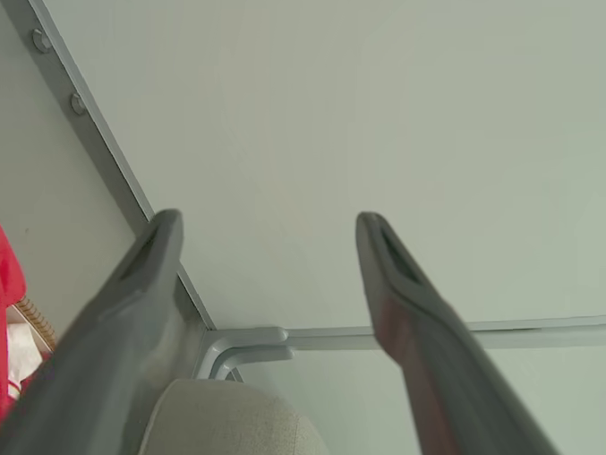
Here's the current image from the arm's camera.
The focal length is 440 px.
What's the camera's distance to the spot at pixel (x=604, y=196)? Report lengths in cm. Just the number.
64.2
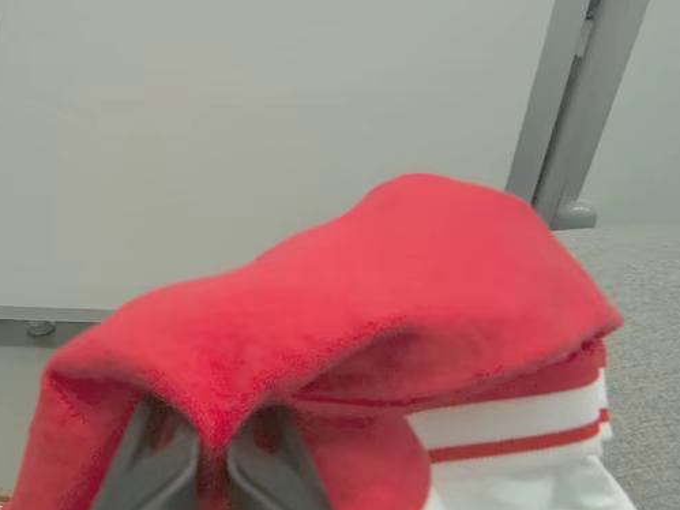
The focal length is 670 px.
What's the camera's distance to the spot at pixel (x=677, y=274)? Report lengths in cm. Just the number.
41.3
